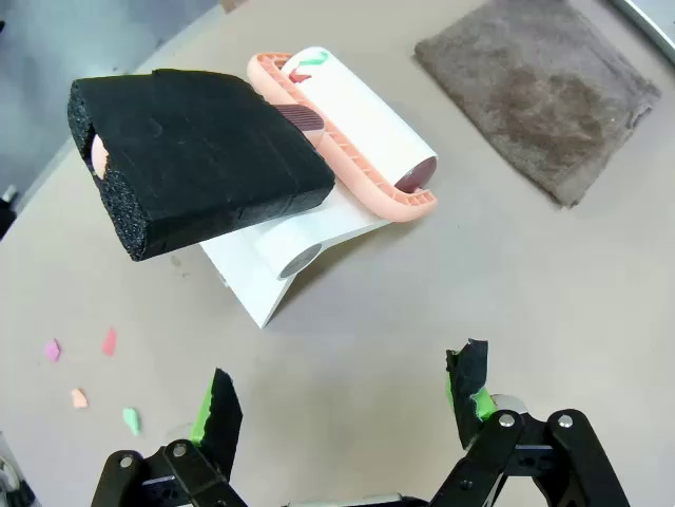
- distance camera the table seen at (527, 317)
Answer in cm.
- 22.9 centimeters, roughly.
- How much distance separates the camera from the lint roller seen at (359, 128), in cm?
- Looks like 18.5 centimeters.
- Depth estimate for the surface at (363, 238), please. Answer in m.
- Close to 0.244 meters.
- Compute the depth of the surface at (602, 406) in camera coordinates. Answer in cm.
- Approximately 21.6 centimeters.
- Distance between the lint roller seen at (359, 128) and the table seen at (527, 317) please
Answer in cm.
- My estimate is 15.9 centimeters.
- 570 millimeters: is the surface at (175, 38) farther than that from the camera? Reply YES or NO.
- YES
